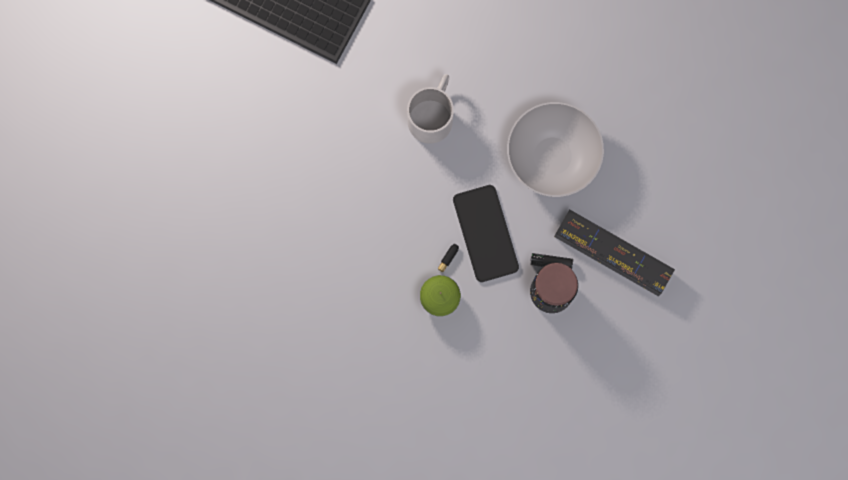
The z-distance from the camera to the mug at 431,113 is 2.75 meters.
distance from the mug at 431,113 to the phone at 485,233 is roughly 0.23 meters
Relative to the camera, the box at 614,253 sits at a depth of 2.68 meters.
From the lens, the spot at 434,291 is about 2.65 meters away.
